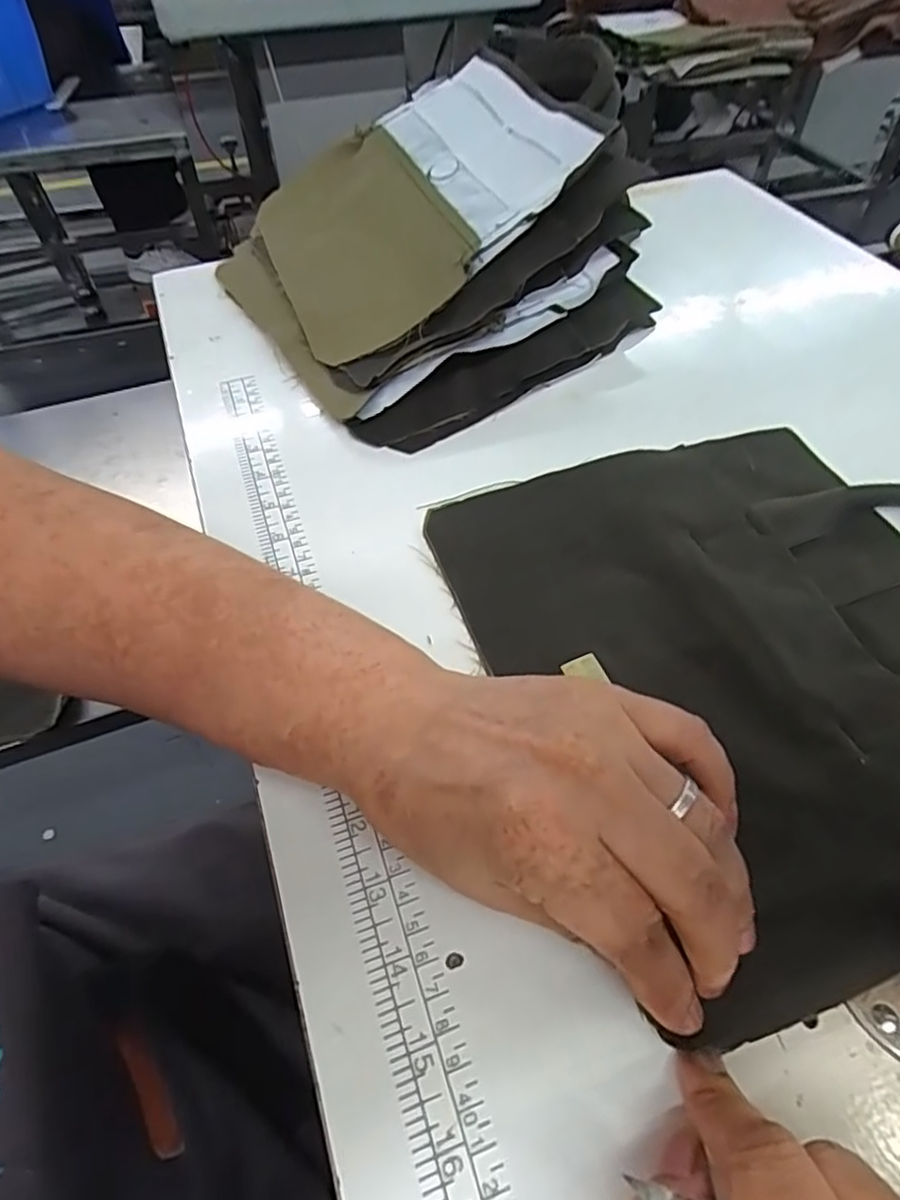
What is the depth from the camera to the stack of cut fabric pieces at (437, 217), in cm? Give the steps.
Edges: (236, 304), (613, 61)
True size across the line of sight ≈ 30.9 cm
Apparent size = √((613 - 236)² + (304 - 61)²) = 449 px
Focal length ≈ 650 px
Depth = focal length · true size / apparent size = 650 · 30.9 / 449 = 44.7 cm
